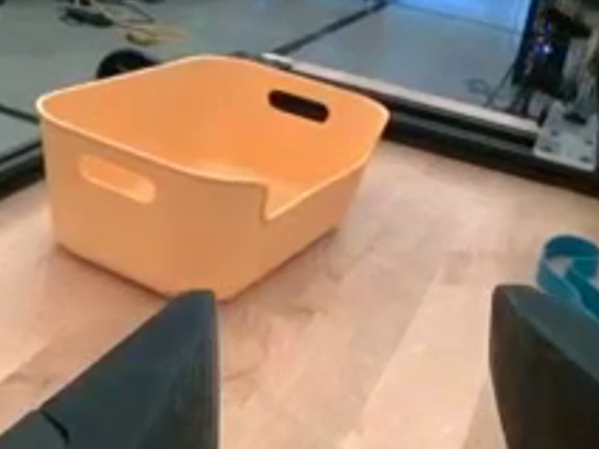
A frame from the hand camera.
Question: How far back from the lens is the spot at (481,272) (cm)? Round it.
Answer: About 56 centimeters.

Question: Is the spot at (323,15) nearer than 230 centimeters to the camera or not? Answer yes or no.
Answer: No.

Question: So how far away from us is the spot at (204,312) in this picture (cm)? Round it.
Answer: About 10 centimeters.

